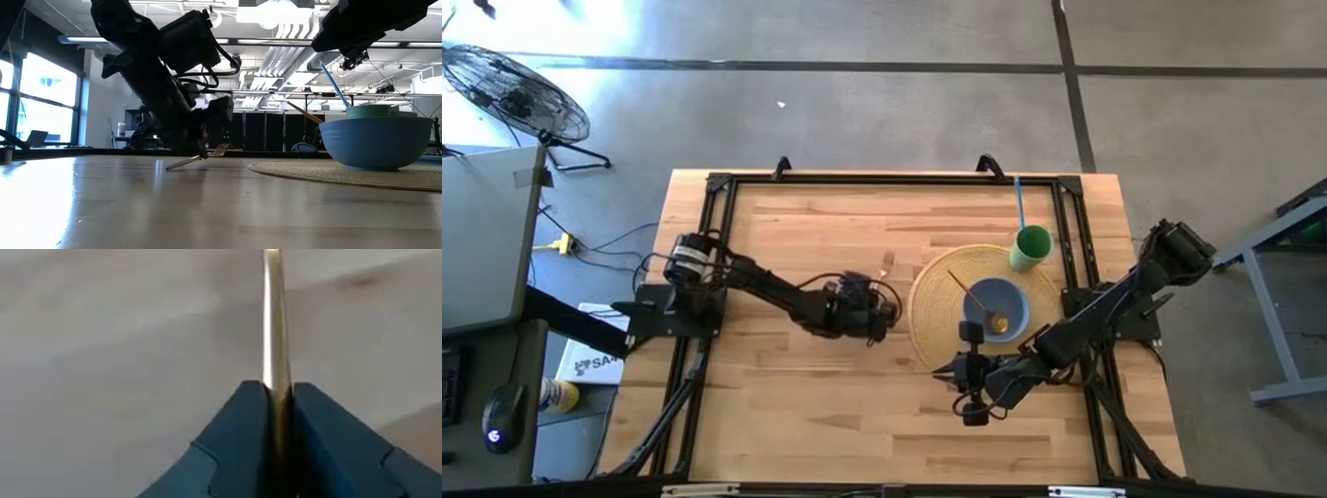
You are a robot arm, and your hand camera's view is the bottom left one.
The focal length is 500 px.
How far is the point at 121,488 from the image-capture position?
112 millimetres

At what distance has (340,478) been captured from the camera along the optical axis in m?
0.070

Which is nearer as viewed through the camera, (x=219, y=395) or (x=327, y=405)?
(x=327, y=405)

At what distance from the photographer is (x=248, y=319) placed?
0.134m

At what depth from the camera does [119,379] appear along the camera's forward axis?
4.74 inches

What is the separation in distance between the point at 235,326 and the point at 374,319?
0.139 ft

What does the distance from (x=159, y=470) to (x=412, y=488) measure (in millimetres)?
64

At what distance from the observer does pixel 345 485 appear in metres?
0.068

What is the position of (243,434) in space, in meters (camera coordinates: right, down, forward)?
(0.004, 0.009, 0.079)

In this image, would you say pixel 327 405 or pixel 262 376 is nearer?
pixel 327 405

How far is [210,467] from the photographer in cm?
6.8

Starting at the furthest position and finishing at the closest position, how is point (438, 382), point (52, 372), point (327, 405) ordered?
point (438, 382) > point (52, 372) > point (327, 405)

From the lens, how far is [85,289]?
127mm

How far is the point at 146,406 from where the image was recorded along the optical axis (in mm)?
119

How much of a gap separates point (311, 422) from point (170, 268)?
0.069 meters

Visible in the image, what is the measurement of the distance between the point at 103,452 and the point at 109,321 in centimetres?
3.3

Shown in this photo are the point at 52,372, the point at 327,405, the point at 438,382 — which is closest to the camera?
the point at 327,405

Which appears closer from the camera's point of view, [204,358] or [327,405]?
[327,405]

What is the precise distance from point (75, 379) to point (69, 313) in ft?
0.058

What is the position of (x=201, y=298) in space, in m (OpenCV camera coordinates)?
(-0.005, -0.020, 0.133)

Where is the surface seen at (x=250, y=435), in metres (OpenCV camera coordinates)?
(0.005, 0.010, 0.079)

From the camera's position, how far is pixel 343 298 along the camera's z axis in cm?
14.3
